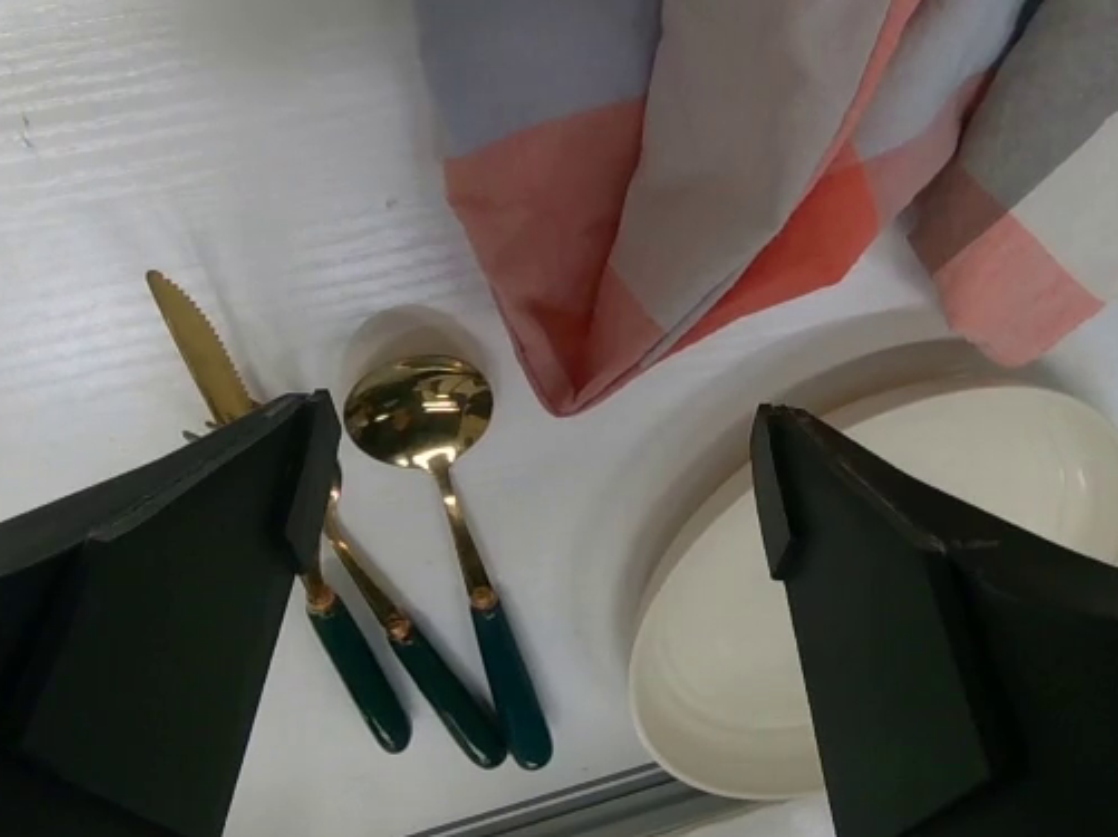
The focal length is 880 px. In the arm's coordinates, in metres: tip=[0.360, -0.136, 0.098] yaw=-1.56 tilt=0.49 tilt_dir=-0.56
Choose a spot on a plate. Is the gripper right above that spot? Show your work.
Plate: at (1023, 451)
Where the gripper would land: (462, 250)
Error right in the picture ~ 0.200 m
Error up in the picture ~ -0.102 m
Picture right, in the arm's axes = (cos(yaw), sin(yaw)) = (cos(-1.56), sin(-1.56)) = (0.011, -1.000)
Picture up, in the arm's axes = (-sin(yaw), cos(yaw)) = (1.000, 0.011)
Move = error right * picture right + error up * picture up = 0.200 * (0.011, -1.000) + (-0.102) * (1.000, 0.011) = (-0.100, -0.201) m
New position = tip + move = (0.360, -0.136) + (-0.100, -0.201) = (0.260, -0.337) m
Length of the move = sqrt((-0.100)**2 + (-0.201)**2) = 0.225 m
Lined up (within 0.02 m)? 0.225 >= 0.02, so no
